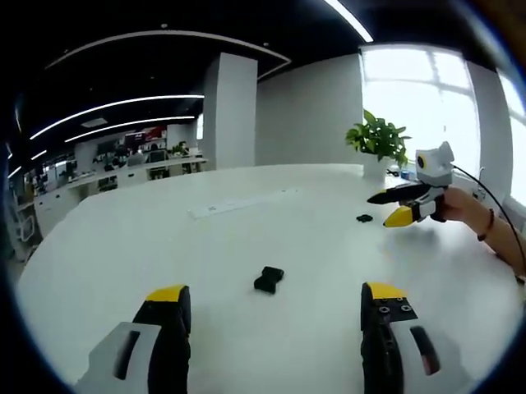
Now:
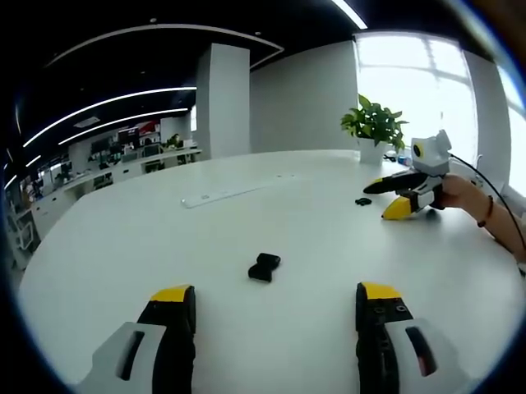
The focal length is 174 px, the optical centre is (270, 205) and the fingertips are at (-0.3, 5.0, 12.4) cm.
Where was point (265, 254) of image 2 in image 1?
[269, 267]
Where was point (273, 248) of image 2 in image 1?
[276, 261]
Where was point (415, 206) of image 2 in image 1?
[417, 215]
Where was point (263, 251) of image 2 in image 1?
[268, 265]
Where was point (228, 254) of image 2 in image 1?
[233, 266]
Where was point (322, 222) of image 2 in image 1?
[324, 236]
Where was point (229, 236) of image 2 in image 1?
[234, 249]
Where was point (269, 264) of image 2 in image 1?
[273, 277]
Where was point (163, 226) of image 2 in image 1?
[168, 234]
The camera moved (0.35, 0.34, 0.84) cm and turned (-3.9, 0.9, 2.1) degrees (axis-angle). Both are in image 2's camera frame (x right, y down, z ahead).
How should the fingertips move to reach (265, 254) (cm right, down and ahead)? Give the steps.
In image 1: (269, 267)
Lens distortion: small
Corrected for the turn = (269, 267) rotated by (3.9, -0.9, -2.1) degrees = (268, 254)
Parallax in x = 268 - 265 = 3 px, too small to triangulate
Depth by eye ≈ 15.1 cm
Right of the camera ≈ -0.5 cm
Down from the camera ≈ 4.4 cm
From the fingertips = (right, down, depth) - fingertips = (-0.5, 4.4, 15.1) - (-0.3, 5.0, 12.4) = (-0.2, -0.6, 2.7) cm
Between the fingers? no
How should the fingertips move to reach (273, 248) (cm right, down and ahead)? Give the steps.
In image 1: (276, 261)
Lens distortion: small
Corrected for the turn = (276, 261) rotated by (3.9, -0.9, -2.1) degrees = (275, 248)
Parallax in x = 275 - 273 = 2 px, too small to triangulate
Depth by eye ≈ 17.0 cm
Right of the camera = (x - centre x) × depth / focal length = (273 - 270) × 17.0 / 174 = 0.3 cm
Down from the camera = (y - centre y) × depth / focal length = (248 - 205) × 17.0 / 174 = 4.2 cm
From the fingertips = (right, down, depth) - fingertips = (0.3, 4.2, 17.0) - (-0.3, 5.0, 12.4) = (0.6, -0.8, 4.6) cm
Between the fingers? no
